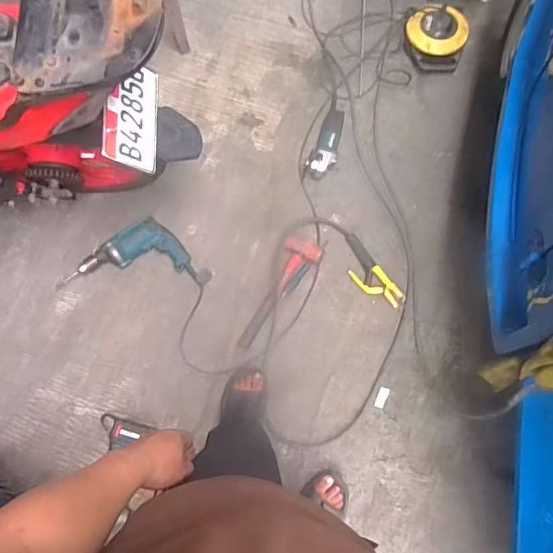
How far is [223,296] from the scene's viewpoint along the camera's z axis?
4.798ft

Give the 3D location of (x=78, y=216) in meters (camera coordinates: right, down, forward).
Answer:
(-0.609, -0.184, 1.525)

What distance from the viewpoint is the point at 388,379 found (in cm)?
136.2

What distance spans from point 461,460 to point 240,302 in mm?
734

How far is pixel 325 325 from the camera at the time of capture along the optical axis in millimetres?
1421

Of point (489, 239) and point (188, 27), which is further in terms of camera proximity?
point (188, 27)

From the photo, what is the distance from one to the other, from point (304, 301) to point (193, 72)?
89.3cm

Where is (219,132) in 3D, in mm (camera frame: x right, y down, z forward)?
(-185, -471, 1624)

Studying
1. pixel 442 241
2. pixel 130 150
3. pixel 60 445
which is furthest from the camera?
pixel 442 241

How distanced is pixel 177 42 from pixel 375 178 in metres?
0.820

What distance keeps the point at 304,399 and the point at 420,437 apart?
0.325m

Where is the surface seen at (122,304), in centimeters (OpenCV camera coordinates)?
(-44.7, 8.2, 143.4)

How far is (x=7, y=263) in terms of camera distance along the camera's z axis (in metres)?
1.506

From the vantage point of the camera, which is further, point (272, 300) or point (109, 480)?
point (272, 300)

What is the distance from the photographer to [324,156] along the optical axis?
150.9 centimetres

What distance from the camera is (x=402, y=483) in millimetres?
1287

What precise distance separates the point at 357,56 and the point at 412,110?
0.271 meters

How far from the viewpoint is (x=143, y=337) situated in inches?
56.14

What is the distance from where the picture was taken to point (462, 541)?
49.09 inches

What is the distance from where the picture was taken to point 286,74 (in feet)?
5.567

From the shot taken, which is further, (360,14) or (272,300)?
(360,14)

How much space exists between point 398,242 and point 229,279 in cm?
52.0

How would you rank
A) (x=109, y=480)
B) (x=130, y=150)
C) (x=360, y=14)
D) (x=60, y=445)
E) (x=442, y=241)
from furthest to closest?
(x=360, y=14), (x=442, y=241), (x=60, y=445), (x=130, y=150), (x=109, y=480)
